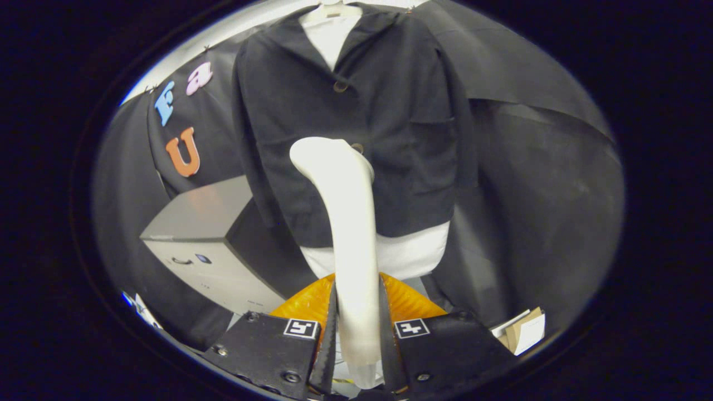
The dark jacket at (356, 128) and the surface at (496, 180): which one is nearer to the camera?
the dark jacket at (356, 128)

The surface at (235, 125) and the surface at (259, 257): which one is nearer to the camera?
the surface at (235, 125)

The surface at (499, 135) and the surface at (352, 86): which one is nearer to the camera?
the surface at (352, 86)

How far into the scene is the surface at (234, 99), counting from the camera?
8.3 in

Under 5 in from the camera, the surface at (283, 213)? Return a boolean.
false

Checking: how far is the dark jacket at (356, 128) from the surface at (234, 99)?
9.9 in

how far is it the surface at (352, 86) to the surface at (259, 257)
16.0 in

